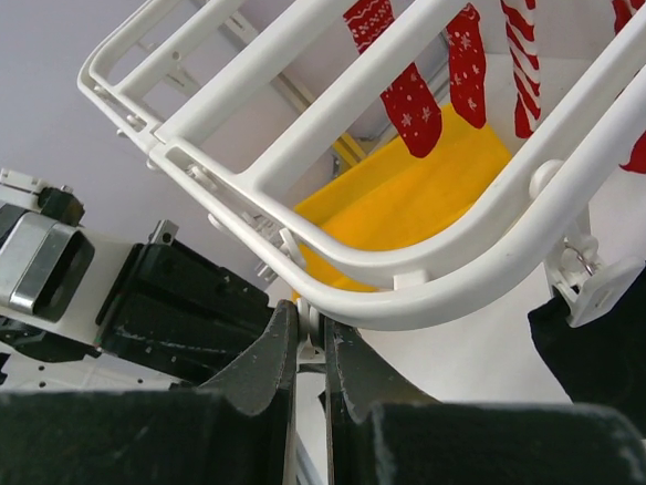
Can you tell how far the point at [50, 227] is from the camera? Report lengths in metres.
About 0.193 m.
Can you tell how far the point at [387, 306] is from the camera? Report lengths in metres.
About 0.117 m.
Can you tell how far the point at [21, 286] is from the camera? Report lengths in metres.
About 0.183 m.
